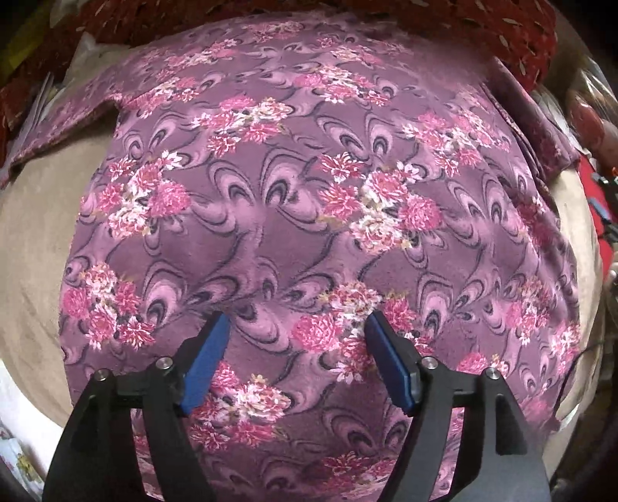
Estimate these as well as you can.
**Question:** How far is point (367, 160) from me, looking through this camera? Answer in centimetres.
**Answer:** 13.2cm

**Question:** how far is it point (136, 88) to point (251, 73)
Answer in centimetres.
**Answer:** 12.6cm

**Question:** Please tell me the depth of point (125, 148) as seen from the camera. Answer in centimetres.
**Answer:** 13.3cm

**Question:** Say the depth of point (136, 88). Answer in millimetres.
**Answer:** 156mm

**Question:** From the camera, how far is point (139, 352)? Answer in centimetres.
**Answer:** 9.4cm

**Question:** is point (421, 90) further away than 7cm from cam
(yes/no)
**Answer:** Yes

